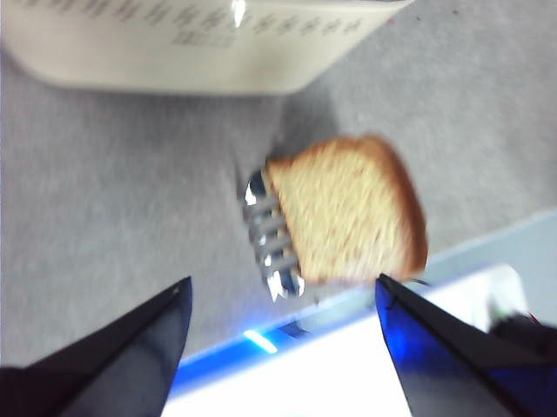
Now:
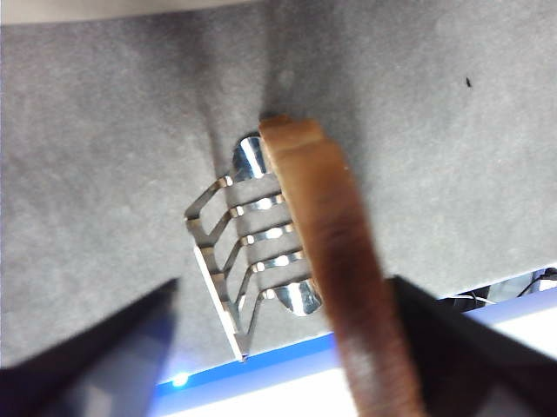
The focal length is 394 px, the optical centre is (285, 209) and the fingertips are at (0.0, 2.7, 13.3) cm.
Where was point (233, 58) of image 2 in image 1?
[251, 126]
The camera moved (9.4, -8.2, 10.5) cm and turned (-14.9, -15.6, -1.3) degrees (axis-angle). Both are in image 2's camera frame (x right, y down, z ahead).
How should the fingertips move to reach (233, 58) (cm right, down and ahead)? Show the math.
Match in image 1: (251, 126)
Lens distortion: small
Corrected for the turn = (251, 126) rotated by (14.9, 15.6, 1.3) degrees = (365, 8)
Disparity in x = 365 - 233 = 132 px
Pixels from centre = 365 - 285 = 80 px
Depth = (focal length * move right - pixels from centre * move ahead) / disparity = (394 * 9.4 - 80 * 10.5) / 132 = (3703.6 - 840) / 132 = 2863.6 / 132 = 21.7 cm
Right of the camera = (x - centre x) * depth / focal length = (233 - 285) * 21.7 / 394 = -2.9 cm
Down from the camera = (y - centre y) * depth / focal length = (58 - 209) * 21.7 / 394 = -8.3 cm
Offset = (right, down, depth) - fingertips = (-2.9, -8.3, 21.7) - (0.0, 2.7, 13.3) = (-2.9, -11.0, 8.4) cm
Between the fingers? no
